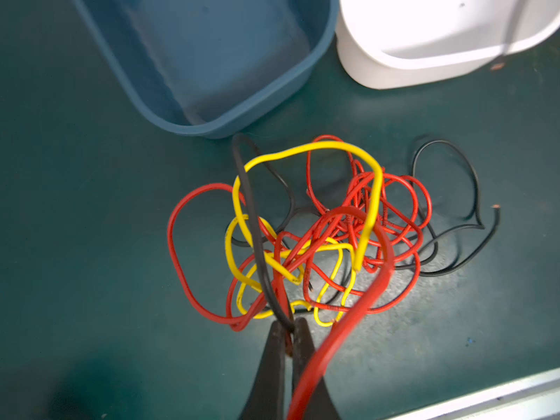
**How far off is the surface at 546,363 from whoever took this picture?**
About 9.0 in from the camera.

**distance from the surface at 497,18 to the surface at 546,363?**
Around 12.0 in.

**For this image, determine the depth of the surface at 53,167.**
9.5 in from the camera.

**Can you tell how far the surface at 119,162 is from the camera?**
The depth is 9.4 in.

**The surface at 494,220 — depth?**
The camera is 8.8 in from the surface at 494,220.

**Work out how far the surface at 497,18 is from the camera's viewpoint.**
Close to 7.8 in.

